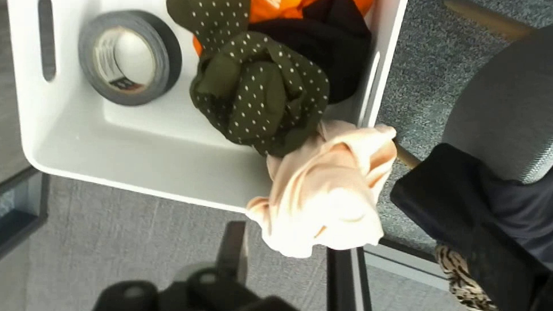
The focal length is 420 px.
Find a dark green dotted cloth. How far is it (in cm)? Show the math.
Pixel: (260, 87)
Opposite edges: (192, 98), (266, 36)
Size in pixels = sqrt((266 - 192)^2 + (98 - 36)^2) = 97 px
Real size: about 11.8 cm
Distance from the camera = focal length * real size / size in pixels = 420 * 11.8 / 97 = 51.1 cm
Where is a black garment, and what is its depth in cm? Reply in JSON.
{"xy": [328, 36], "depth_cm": 46.2}
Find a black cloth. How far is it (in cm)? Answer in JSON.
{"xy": [536, 211], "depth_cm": 45.2}
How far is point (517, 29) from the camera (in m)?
0.832
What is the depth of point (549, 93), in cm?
48.0
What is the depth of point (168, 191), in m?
0.499
